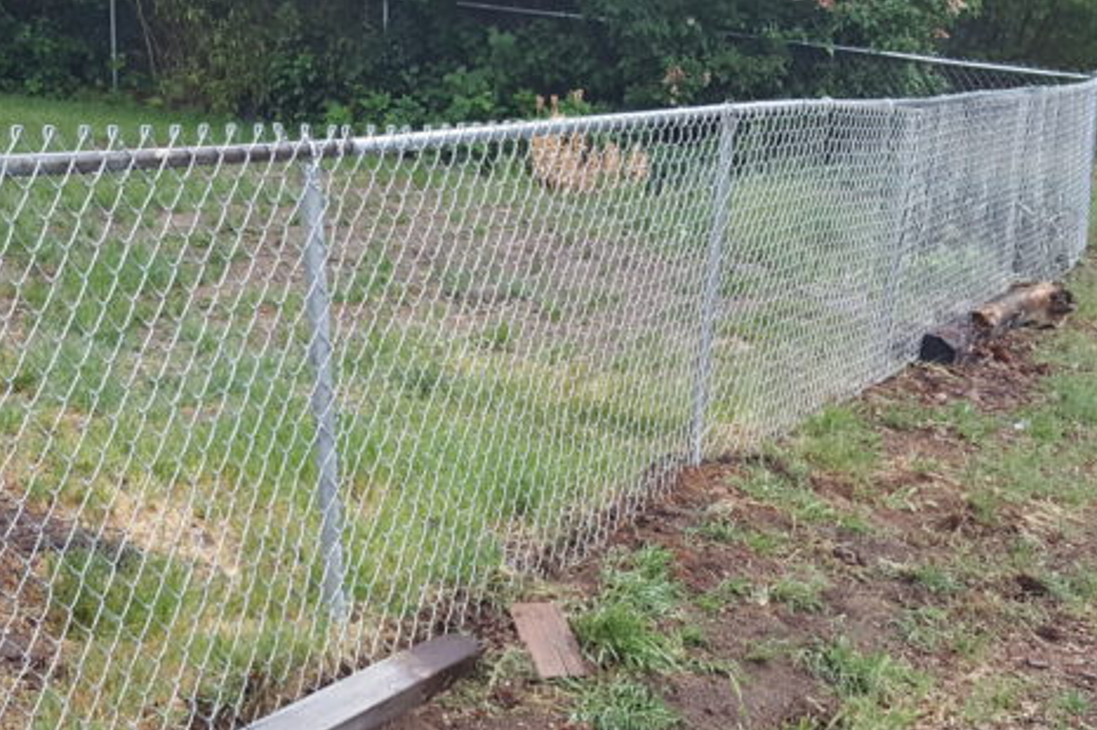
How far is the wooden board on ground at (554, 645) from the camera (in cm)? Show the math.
Opposite edges: (530, 601), (565, 679)
Physical size: about 23.6 cm
Size in pixels = sqrt((565 - 530)^2 + (679 - 601)^2) = 85 px
Focal length: about 1660 px
Distance from the camera = focal length * physical size / size in pixels = 1660 * 23.6 / 85 = 460.9 cm
